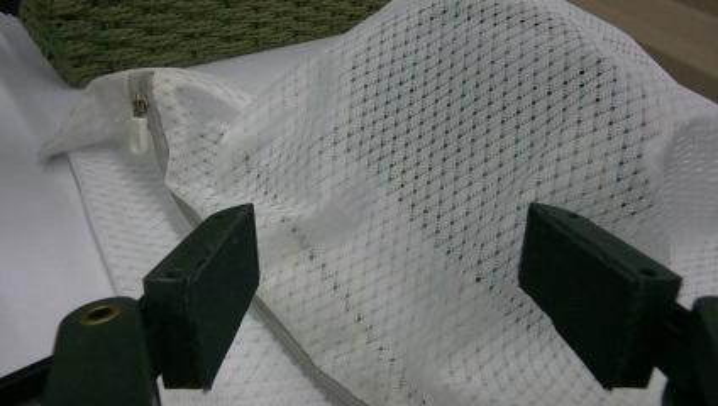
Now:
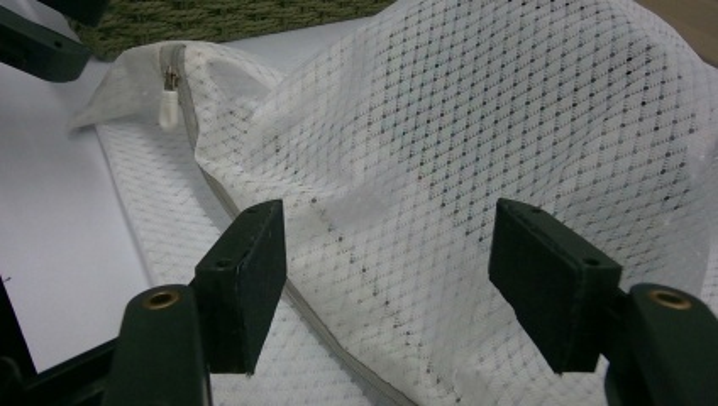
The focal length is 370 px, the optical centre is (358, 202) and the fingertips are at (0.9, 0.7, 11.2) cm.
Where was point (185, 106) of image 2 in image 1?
[155, 131]
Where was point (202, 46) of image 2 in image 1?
[170, 73]
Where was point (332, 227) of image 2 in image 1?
[303, 246]
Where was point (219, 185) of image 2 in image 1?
[189, 208]
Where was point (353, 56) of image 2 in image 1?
[318, 77]
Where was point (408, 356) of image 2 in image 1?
[381, 372]
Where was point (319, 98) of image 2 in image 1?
[286, 119]
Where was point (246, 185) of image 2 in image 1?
[215, 208]
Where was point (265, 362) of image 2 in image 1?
[237, 385]
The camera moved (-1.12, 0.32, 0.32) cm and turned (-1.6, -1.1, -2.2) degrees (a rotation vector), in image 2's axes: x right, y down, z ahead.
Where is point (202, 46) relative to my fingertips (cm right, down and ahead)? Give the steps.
In image 1: (170, 73)
Lens distortion: small
Without the rotation = (170, 73) rotated by (1.6, 1.1, 2.2) degrees = (182, 56)
Shift in x = 182 - 202 = -20 px
Pixels from centre = 182 - 358 = -176 px
Depth = (focal length * move right - pixels from centre * move ahead) / shift = (370 * (-1.12) - (-176) * 0.32) / (-20) = (-414.4 - (-56.32)) / (-20) = -358.08 / (-20) = 17.9 cm
Right of the camera = (x - centre x) * depth / focal length = (202 - 358) * 17.9 / 370 = -7.5 cm
Down from the camera = (y - centre y) * depth / focal length = (46 - 202) * 17.9 / 370 = -7.5 cm
From the fingertips = (right, down, depth) - fingertips = (-7.5, -7.5, 17.9) - (0.9, 0.7, 11.2) = (-8.4, -8.2, 6.7) cm
Would the fingertips close on that exact spot? no
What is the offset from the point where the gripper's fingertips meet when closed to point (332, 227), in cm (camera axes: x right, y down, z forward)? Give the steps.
In image 1: (303, 246)
Lens distortion: small
Without the rotation = (303, 246) rotated by (1.6, 1.1, 2.2) degrees = (309, 233)
Shift in x = 309 - 332 = -23 px
Pixels from centre = 309 - 358 = -49 px
Depth = (focal length * move right - pixels from centre * move ahead) / shift = (370 * (-1.12) - (-49) * 0.32) / (-23) = (-414.4 - (-15.68)) / (-23) = -398.72 / (-23) = 17.3 cm
Right of the camera = (x - centre x) * depth / focal length = (332 - 358) * 17.3 / 370 = -1.2 cm
Down from the camera = (y - centre y) * depth / focal length = (227 - 202) * 17.3 / 370 = 1.2 cm
From the fingertips = (right, down, depth) - fingertips = (-1.2, 1.2, 17.3) - (0.9, 0.7, 11.2) = (-2.1, 0.5, 6.1) cm
Would the fingertips close on that exact spot? no
